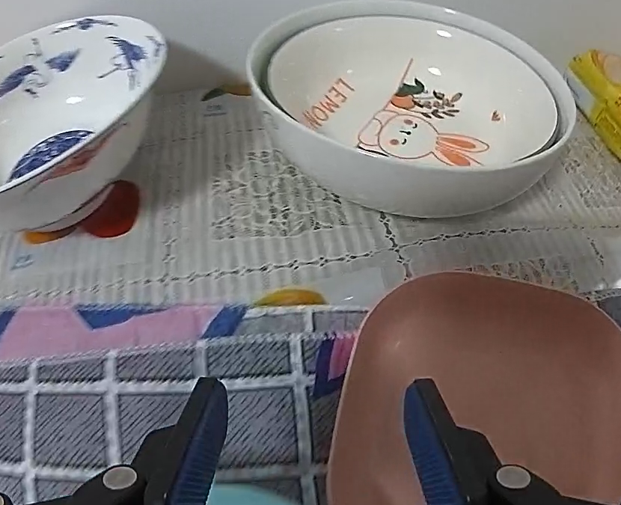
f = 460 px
Quick one: depth of the spot at pixel 204,176, in millimeters?
Answer: Roughly 284mm.
How much distance separates the camera from the blue-patterned bowl at 31,119, in millimeters?
Answer: Roughly 284mm.
Let me know whether the pink plate at 509,411 is farther from the camera than 380mm. (yes/no)
Answer: No.
How much distance separates the camera from the spot at pixel 168,258, in millimeters?
Answer: Roughly 244mm.
